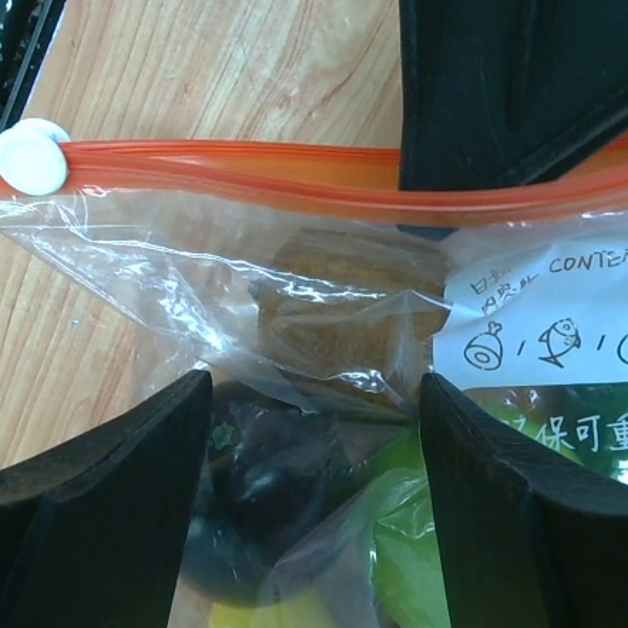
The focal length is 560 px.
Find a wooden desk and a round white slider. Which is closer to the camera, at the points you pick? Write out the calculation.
Wooden desk: pixel (200, 61), depth ≈ 18.1 cm
Round white slider: pixel (33, 155), depth ≈ 12.6 cm
Compare the depths: 12.6 < 18.1
Closer to the camera: round white slider
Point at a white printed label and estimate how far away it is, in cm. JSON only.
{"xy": [598, 318], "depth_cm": 13.6}
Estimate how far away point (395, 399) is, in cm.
15.8
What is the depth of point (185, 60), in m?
0.180
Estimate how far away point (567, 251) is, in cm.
13.9
